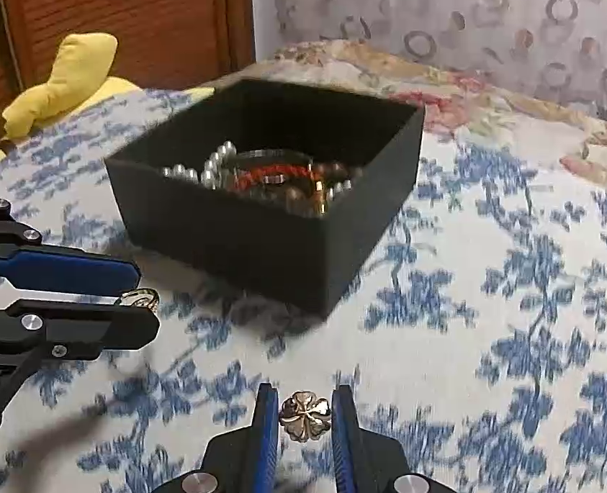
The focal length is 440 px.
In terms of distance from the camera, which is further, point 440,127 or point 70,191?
point 440,127

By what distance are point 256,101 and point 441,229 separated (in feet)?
0.484

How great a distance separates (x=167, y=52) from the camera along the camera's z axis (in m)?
1.131

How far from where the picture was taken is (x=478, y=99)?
3.811 ft

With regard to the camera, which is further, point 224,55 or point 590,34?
point 590,34

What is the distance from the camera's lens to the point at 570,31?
1.513m

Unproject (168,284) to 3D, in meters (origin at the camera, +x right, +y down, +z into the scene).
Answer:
(-0.068, 0.018, 0.217)

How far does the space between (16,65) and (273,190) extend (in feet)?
2.773

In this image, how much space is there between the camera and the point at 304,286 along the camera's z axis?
0.611 ft

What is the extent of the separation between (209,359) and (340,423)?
0.308 ft

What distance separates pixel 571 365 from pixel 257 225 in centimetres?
15.0

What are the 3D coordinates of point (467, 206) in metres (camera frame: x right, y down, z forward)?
(0.100, -0.026, 0.258)

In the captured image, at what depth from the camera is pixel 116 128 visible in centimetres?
38.3

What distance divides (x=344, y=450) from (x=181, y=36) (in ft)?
4.268

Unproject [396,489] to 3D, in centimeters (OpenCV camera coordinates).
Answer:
(1.8, 4.5, 7.3)

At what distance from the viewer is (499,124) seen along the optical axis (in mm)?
1042

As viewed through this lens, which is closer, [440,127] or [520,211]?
[520,211]

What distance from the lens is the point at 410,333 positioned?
0.186 metres

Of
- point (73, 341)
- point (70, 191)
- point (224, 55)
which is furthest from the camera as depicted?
point (224, 55)

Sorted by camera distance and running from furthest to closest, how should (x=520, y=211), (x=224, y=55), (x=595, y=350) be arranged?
(x=224, y=55)
(x=520, y=211)
(x=595, y=350)

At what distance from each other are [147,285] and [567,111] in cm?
134.2

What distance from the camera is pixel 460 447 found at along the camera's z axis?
143 millimetres

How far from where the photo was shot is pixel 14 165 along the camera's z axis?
0.349m
